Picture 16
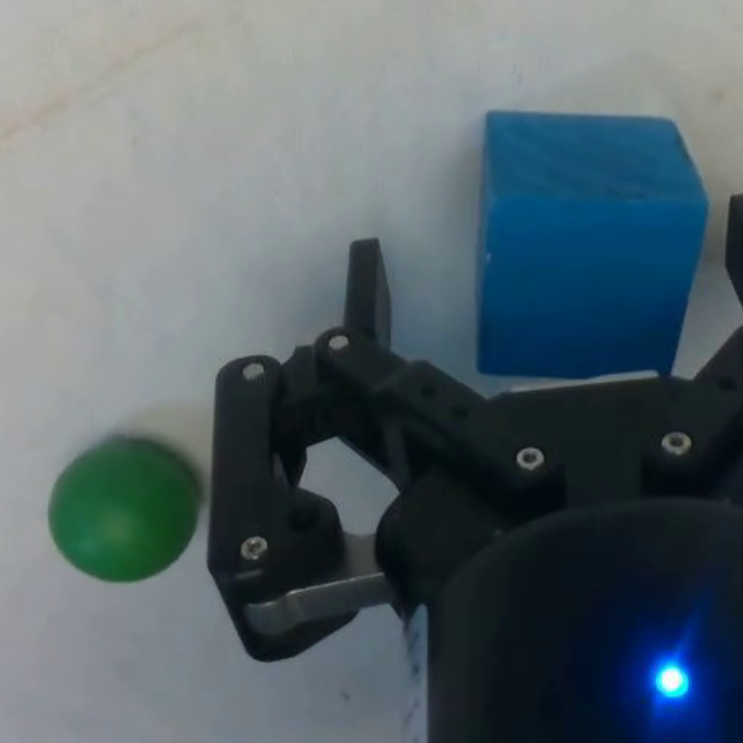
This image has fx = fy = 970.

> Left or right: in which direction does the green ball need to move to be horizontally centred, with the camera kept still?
Right
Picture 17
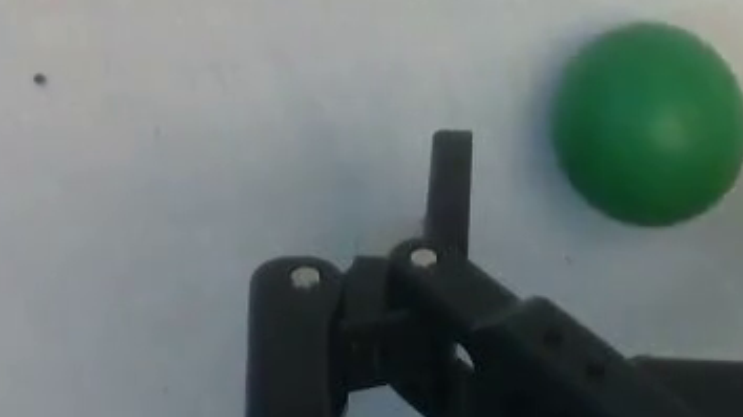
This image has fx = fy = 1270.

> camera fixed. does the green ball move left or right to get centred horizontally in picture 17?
Left
